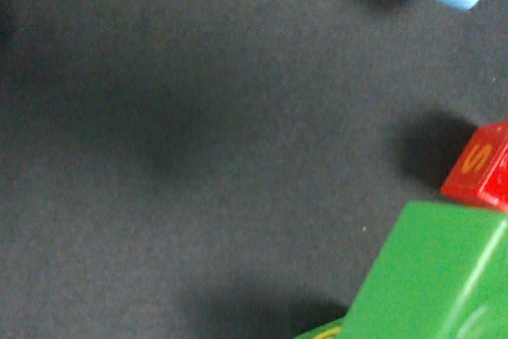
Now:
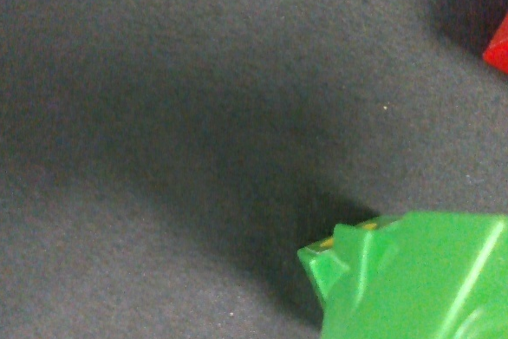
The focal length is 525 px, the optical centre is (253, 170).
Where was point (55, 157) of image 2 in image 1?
[103, 269]
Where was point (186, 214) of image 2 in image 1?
[207, 314]
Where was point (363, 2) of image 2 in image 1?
[346, 146]
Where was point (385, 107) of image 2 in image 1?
[363, 229]
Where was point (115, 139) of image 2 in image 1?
[150, 254]
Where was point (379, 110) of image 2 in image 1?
[359, 231]
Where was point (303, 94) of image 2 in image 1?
[299, 217]
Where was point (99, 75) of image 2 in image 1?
[137, 204]
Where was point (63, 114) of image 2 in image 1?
[109, 234]
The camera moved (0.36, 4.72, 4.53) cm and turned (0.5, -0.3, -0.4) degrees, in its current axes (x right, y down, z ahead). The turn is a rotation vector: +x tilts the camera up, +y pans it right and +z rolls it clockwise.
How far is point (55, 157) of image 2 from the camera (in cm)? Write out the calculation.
Match in image 1: (103, 269)
Lens distortion: small
With the camera's turn undone = (103, 269) rotated by (-0.5, 0.3, 0.4) degrees = (105, 273)
Shift in y = 273 − 157 = 116 px
Pixels from centre = 273 − 170 = 103 px
Depth = (focal length × move down − pixels from centre × move ahead) ÷ shift = (525 × 4.72 − 103 × 4.53) ÷ 116 = (2478 − 466.59) ÷ 116 = 2011.41 ÷ 116 = 17.3 cm
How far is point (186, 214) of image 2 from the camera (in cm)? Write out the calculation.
Match in image 1: (207, 314)
Lens distortion: small
With the camera's turn undone = (207, 314) rotated by (-0.5, 0.3, 0.4) degrees = (209, 319)
Shift in y = 319 − 214 = 105 px
Pixels from centre = 319 − 170 = 149 px
Depth = (focal length × move down − pixels from centre × move ahead) ÷ shift = (525 × 4.72 − 149 × 4.53) ÷ 105 = (2478 − 674.97) ÷ 105 = 1803.03 ÷ 105 = 17.2 cm
